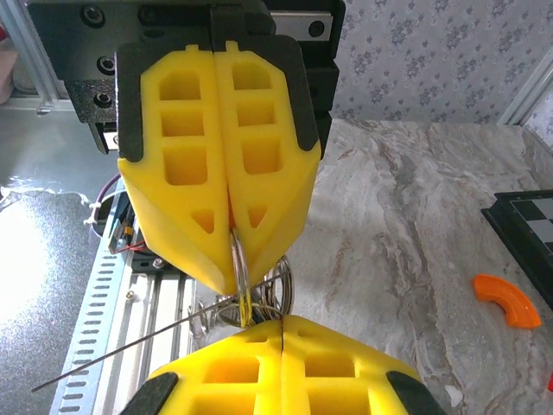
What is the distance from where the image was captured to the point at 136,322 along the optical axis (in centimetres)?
39.1

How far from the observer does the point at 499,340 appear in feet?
1.379

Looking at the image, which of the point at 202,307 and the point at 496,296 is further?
the point at 496,296

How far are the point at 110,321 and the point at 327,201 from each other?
34.9 centimetres

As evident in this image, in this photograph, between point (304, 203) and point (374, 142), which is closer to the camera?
point (304, 203)

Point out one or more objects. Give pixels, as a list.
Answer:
- keyring (239, 260)

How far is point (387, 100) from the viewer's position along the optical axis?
2.470 ft

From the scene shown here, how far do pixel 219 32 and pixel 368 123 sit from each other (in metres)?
0.656

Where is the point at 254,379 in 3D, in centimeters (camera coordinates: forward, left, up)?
(7.3, 0.5, -3.7)

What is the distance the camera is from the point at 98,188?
1.689 ft

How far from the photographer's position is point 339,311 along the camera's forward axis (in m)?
0.425

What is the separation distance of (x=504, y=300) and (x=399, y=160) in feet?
0.975

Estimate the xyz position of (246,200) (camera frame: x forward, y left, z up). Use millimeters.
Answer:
(81, 7, 2)

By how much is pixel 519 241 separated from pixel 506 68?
437 mm

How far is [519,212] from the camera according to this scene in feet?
1.696

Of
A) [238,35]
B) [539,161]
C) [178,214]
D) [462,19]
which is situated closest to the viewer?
[178,214]

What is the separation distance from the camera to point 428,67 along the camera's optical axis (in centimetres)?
70.1

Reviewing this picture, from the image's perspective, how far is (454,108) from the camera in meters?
0.787
